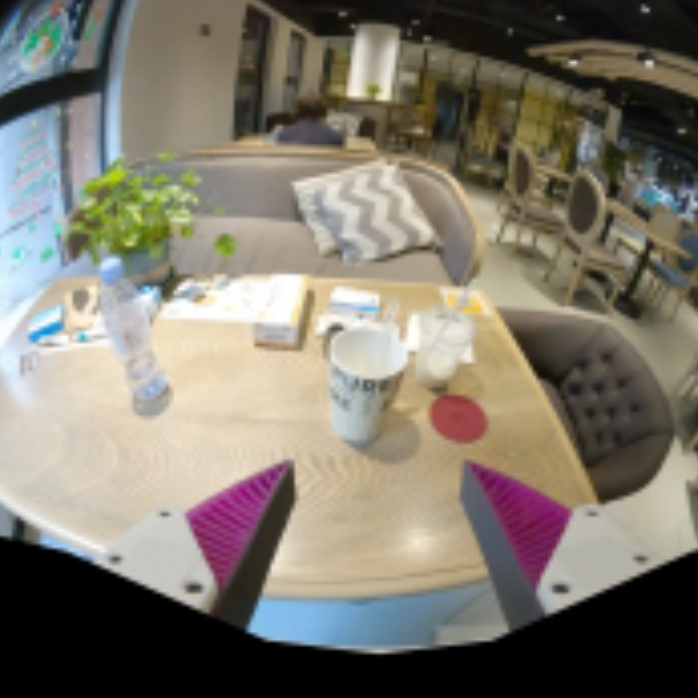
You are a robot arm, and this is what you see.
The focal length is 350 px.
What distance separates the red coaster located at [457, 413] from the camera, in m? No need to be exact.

0.51 m.

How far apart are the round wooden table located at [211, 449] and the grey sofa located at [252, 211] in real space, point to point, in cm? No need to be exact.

Straight line: 136 cm.

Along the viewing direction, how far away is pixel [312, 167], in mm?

Pixel [312, 167] sits about 1419 mm away.

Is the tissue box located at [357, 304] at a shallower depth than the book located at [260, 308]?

No.

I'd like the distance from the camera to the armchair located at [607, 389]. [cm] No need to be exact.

Looks like 76 cm.

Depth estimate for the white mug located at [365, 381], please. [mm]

374 mm or so.

